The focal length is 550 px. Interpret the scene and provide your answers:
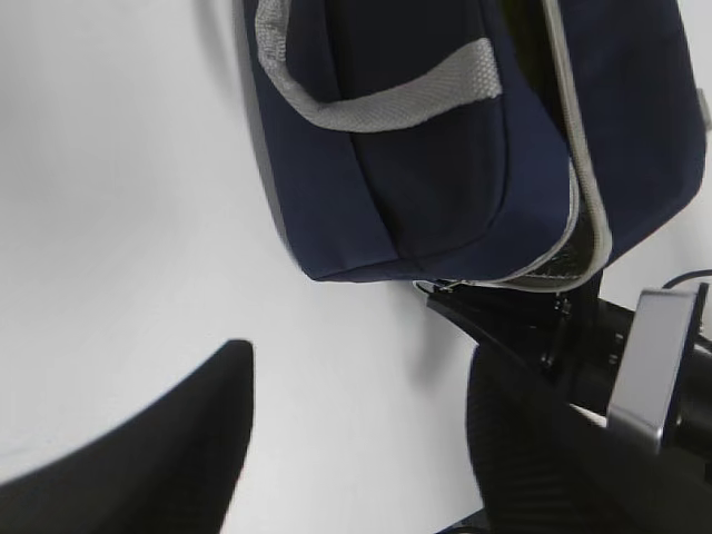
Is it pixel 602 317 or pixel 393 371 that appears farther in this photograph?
pixel 393 371

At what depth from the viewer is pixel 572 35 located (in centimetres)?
23.6

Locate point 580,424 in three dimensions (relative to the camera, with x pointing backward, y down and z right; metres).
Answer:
(-0.085, 0.027, 0.035)

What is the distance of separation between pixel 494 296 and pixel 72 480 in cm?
29.1

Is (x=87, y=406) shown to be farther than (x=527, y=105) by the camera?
Yes

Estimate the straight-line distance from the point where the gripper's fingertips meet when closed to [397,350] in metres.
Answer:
0.295

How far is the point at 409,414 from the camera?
40.9 cm

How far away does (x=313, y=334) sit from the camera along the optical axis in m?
0.386

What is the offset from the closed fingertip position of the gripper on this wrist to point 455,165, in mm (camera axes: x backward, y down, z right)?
(-72, -61, 33)

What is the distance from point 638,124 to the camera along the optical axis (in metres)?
0.229

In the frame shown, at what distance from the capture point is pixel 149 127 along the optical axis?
1.169 feet

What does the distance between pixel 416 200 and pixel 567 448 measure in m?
0.147

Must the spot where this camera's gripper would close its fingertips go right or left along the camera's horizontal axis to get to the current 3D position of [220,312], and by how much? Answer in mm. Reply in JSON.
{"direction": "left", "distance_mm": 92}

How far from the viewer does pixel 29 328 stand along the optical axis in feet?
1.045

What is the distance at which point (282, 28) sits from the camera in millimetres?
262

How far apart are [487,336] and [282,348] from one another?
14.0 centimetres

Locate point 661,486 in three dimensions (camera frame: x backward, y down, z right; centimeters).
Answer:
(-6.8, 2.9, 3.8)

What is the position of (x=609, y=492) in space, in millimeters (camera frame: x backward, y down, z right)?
(-66, 29, 30)

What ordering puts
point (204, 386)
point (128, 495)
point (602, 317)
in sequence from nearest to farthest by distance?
point (128, 495), point (204, 386), point (602, 317)

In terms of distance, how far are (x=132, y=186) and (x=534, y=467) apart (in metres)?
0.322

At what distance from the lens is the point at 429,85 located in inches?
7.50

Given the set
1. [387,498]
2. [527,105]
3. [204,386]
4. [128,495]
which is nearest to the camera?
[128,495]

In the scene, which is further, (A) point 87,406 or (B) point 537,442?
(A) point 87,406

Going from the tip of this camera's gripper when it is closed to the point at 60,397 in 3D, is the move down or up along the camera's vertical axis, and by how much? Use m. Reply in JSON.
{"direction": "down", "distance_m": 0.055}

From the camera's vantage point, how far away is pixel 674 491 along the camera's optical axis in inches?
2.62

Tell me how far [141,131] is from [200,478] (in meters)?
0.313

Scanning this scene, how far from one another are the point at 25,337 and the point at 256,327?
0.134 metres
